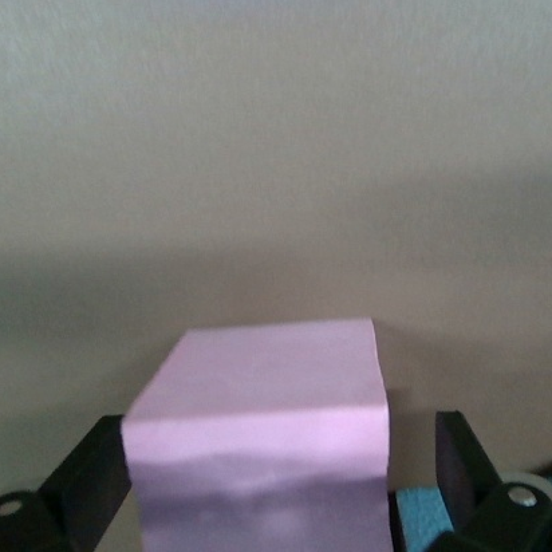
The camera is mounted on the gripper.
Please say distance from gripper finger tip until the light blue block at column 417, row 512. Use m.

0.056 m

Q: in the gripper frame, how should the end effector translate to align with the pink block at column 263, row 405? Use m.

0.003 m left and 0.024 m up

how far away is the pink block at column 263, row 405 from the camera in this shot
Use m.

0.121 m

